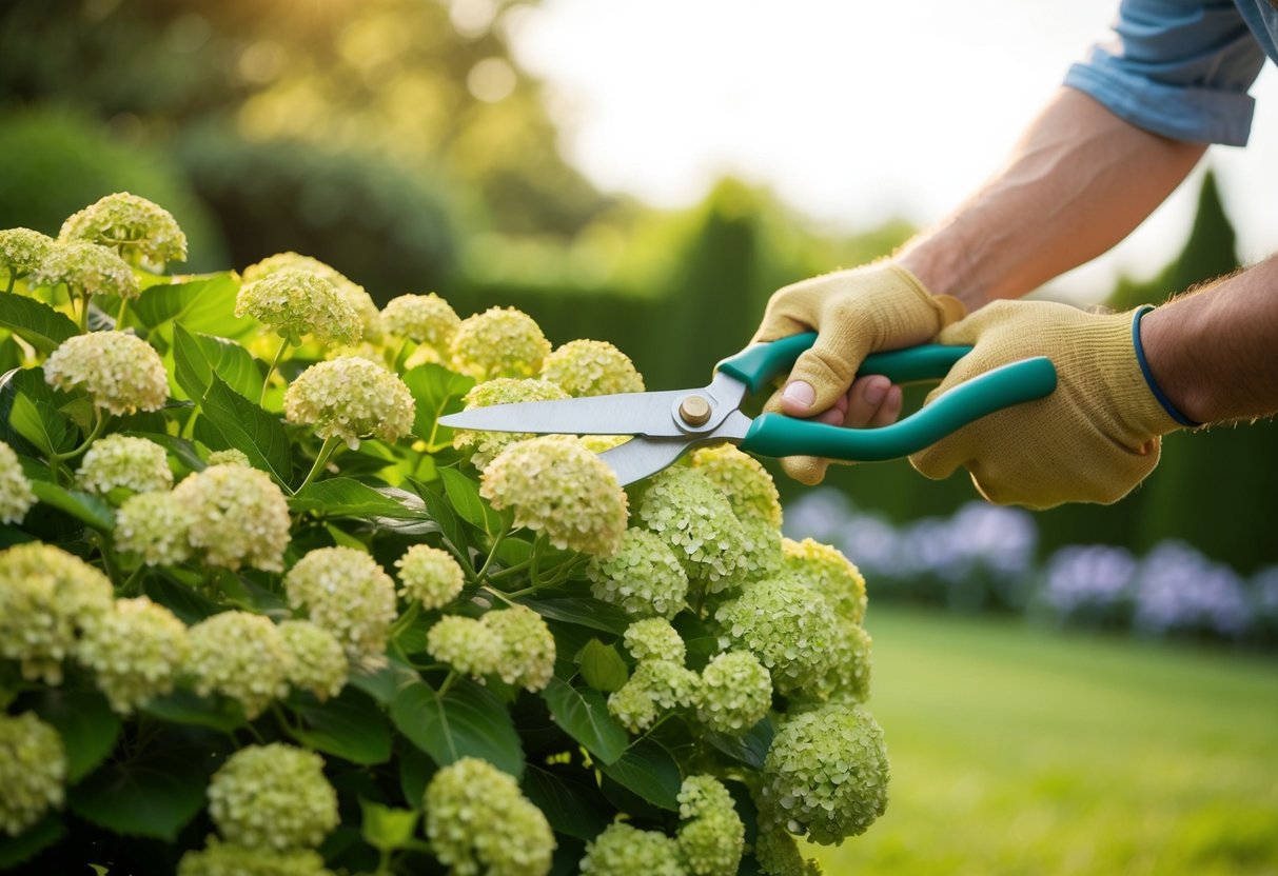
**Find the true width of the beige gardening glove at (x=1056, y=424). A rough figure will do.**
Roughly 11 cm.

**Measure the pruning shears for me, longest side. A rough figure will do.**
Roughly 31 cm.

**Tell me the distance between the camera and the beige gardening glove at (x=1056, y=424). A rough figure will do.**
About 93 cm from the camera.

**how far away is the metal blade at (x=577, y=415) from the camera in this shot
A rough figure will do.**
Looks like 85 cm.

